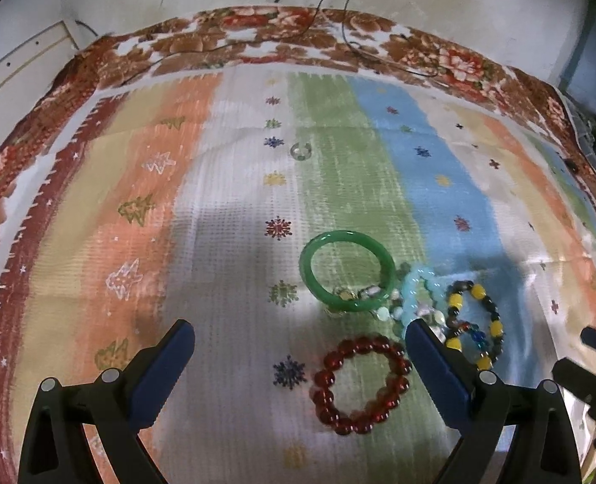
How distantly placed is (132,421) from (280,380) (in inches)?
4.55

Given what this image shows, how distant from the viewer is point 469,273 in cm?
20.9

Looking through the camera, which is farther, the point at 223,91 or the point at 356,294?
the point at 223,91

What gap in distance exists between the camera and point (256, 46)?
0.486 m

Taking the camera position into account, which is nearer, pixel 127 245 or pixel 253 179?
pixel 127 245

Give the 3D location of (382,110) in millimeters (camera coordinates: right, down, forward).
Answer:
(131, -207, 356)

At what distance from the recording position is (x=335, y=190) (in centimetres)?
24.9

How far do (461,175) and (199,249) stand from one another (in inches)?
12.61

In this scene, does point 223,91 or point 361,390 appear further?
point 223,91

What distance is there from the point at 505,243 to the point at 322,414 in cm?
26.8

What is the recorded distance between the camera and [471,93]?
1.718ft

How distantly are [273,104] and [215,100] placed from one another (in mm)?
88

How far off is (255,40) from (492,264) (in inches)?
26.49

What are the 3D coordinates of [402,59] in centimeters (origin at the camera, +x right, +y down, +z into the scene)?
(28.6, -50.5, 54.6)

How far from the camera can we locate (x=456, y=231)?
233 millimetres

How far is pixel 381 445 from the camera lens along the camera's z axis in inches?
5.14

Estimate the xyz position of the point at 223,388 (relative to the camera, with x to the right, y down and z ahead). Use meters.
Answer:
(-0.049, 0.094, 0.144)

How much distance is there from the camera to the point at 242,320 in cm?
17.2

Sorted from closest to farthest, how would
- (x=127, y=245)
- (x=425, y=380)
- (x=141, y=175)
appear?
(x=425, y=380)
(x=127, y=245)
(x=141, y=175)

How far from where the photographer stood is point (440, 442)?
129 millimetres

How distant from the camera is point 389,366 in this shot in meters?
0.163

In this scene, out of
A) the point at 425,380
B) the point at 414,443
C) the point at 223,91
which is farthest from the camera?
the point at 223,91

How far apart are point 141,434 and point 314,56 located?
0.666 meters
